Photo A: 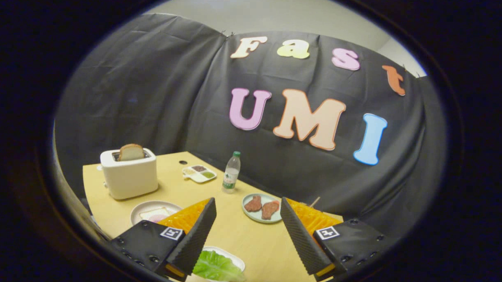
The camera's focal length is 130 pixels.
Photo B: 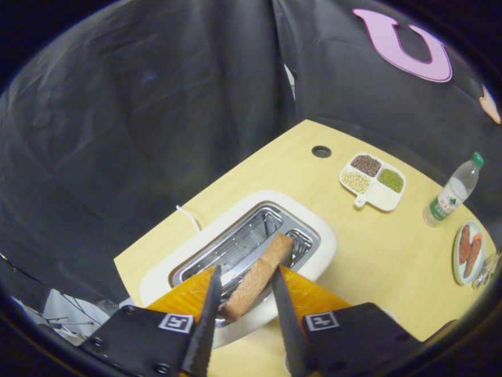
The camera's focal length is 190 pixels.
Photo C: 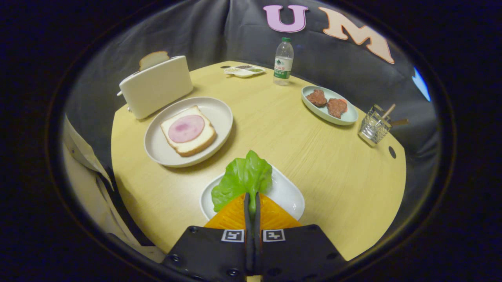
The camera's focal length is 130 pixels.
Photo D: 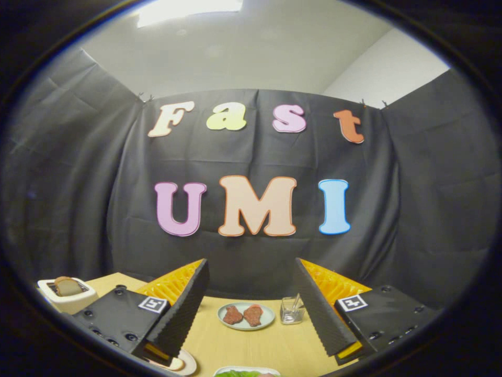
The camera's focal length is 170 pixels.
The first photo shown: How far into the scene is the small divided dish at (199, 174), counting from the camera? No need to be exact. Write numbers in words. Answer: six hundred fifty-four millimetres
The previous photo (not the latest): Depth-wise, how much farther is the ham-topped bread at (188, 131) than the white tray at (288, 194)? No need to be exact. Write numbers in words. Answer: forty-seven millimetres
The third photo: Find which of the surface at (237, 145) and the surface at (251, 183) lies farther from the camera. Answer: the surface at (237, 145)
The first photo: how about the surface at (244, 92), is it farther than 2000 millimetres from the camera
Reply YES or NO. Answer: NO
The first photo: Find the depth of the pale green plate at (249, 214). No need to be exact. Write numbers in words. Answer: four hundred thirty-two millimetres
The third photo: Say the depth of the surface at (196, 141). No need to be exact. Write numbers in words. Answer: two hundred twenty-two millimetres
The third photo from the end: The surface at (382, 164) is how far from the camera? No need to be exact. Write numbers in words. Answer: three hundred ninety-one millimetres
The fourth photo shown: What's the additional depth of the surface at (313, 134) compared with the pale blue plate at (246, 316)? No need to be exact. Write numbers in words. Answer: four hundred six millimetres
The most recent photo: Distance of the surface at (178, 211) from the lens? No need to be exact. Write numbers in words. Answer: seven hundred seventy-nine millimetres
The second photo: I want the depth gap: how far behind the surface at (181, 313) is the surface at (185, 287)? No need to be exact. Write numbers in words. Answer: thirty-two millimetres
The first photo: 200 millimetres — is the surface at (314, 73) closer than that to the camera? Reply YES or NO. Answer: NO
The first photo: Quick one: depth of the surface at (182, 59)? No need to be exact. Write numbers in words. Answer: seven hundred fifty-five millimetres
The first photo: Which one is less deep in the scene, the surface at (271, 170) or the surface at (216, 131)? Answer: the surface at (271, 170)
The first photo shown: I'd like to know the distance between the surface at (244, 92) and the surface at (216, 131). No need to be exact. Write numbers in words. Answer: three hundred sixty-seven millimetres
